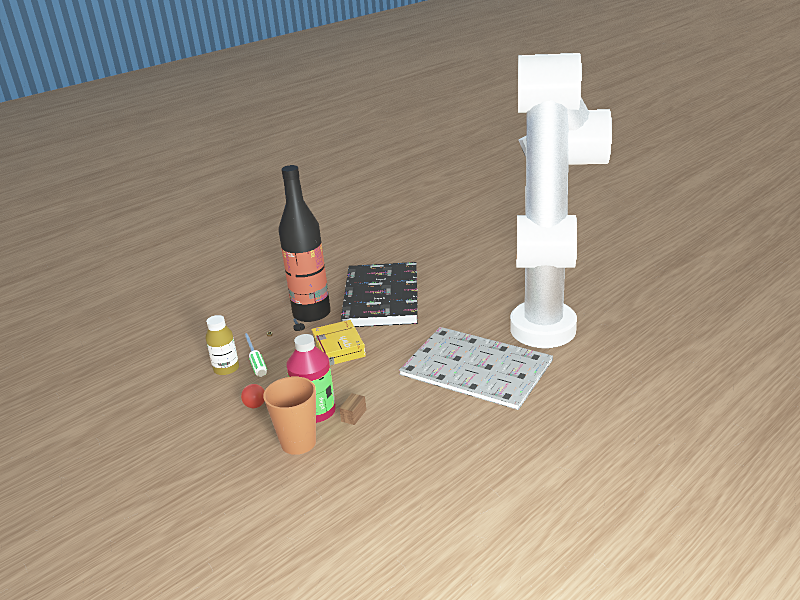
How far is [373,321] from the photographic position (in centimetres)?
145.0

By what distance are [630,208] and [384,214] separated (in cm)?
59.2

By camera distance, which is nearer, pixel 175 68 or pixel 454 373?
pixel 454 373

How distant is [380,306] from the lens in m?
1.474

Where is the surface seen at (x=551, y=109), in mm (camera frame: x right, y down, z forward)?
(243, -305, 1224)

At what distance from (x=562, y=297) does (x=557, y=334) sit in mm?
66

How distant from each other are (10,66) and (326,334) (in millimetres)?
2430

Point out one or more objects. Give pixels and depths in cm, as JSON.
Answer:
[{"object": "cup", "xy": [294, 419], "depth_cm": 111.3}, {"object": "screwdriver", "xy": [256, 360], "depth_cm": 134.5}]

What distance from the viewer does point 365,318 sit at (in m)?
1.447

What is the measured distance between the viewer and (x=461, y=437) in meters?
1.165

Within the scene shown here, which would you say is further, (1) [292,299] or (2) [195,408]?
(1) [292,299]

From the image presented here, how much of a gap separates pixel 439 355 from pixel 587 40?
242.9cm

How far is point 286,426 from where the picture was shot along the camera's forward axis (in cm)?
112.1

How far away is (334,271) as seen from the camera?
65.10 inches

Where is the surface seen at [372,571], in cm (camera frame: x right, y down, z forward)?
(-3.5, 34.2, 96.1)

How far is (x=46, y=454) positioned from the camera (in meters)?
1.199

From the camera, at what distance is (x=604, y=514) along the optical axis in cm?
101.5
